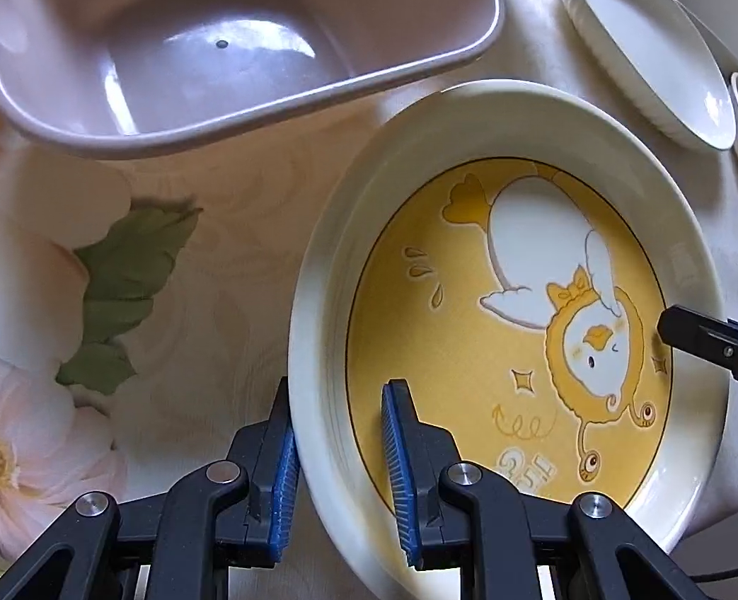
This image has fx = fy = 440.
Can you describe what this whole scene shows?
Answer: A plate with a cartoon duck on a yellow background sits on a flowered tablecloth, with black gripper jaws around its rim. A pinkish-purple plastic container is at the top left, and a white dish is at the top right.
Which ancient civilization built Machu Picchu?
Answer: The Inca
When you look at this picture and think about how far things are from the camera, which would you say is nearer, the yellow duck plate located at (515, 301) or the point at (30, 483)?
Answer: The point at (30, 483), I think.
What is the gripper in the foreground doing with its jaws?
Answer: Its two blue-padded jaws are on either side of the rim of the cartoon plate.
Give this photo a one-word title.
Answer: Tableware
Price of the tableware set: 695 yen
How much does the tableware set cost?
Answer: The tableware set costs 695 yen.
